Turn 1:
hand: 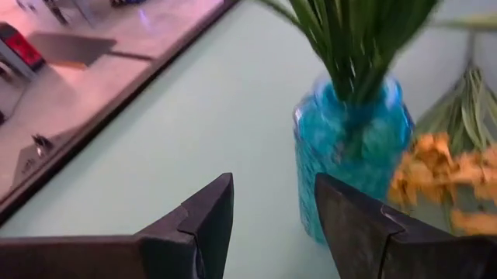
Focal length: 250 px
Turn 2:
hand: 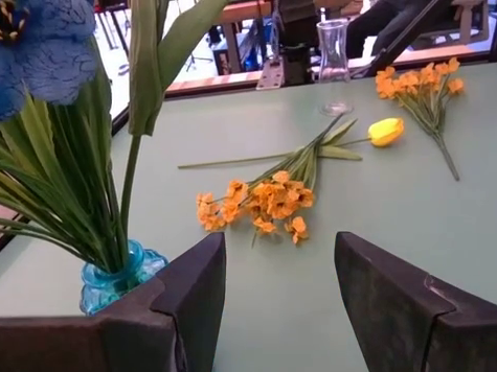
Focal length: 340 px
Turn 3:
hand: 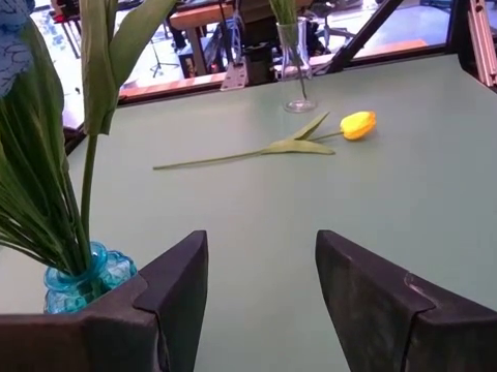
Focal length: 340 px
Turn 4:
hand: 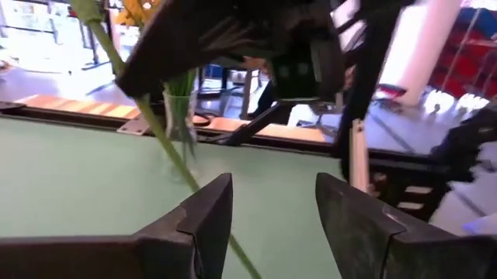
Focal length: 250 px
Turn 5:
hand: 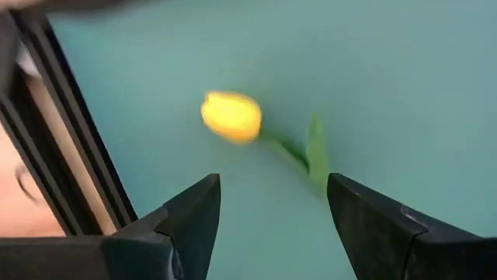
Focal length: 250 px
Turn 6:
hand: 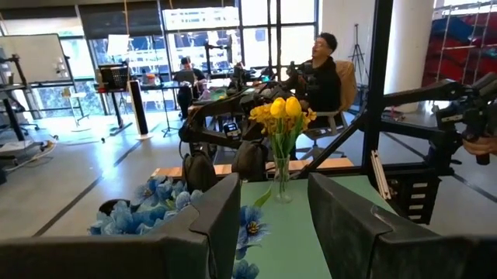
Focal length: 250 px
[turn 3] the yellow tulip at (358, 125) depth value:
462 mm.
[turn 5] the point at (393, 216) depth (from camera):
67 mm.
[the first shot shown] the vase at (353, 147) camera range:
110 mm.
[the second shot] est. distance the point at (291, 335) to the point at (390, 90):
457 mm.
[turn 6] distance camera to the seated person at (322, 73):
2219 mm.
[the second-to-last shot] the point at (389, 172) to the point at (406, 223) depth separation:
152 mm.
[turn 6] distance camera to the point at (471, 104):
661 mm.
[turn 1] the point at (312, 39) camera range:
90 mm.
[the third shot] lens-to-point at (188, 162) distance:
506 mm.
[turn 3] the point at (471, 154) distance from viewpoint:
410 mm.
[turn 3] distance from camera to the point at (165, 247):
368 mm.
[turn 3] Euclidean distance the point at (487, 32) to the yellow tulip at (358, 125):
301 mm.
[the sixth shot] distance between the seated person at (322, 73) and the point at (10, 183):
3389 mm.
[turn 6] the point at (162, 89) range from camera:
4002 mm.
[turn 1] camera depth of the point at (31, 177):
276 mm.
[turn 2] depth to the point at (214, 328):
87 mm.
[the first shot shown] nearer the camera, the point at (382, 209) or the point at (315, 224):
The point at (382, 209).
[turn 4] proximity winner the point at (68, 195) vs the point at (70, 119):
The point at (68, 195).
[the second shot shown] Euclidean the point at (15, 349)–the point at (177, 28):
159 mm.
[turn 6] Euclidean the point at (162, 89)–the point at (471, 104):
3961 mm.
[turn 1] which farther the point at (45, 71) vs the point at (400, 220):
The point at (45, 71).
